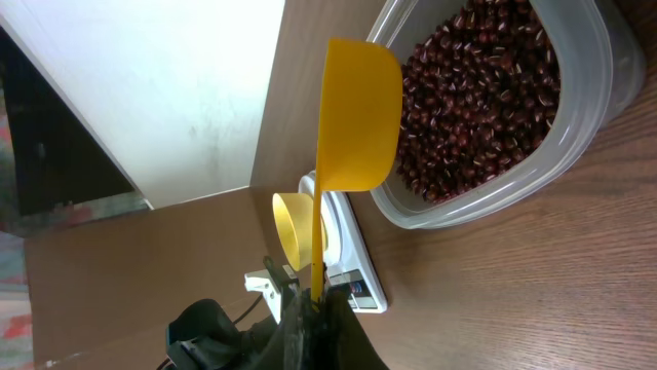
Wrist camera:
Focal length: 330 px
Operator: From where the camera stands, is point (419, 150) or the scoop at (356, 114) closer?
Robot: Should be the scoop at (356, 114).
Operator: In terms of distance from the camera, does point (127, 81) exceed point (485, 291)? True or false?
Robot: true
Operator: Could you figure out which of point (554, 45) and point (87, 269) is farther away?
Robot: Point (87, 269) is further.
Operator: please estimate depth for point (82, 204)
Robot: Estimated at 115.3 cm.
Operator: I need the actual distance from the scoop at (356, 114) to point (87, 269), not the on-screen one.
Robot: ~128.8 cm
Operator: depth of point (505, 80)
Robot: It's about 16.9 cm away.
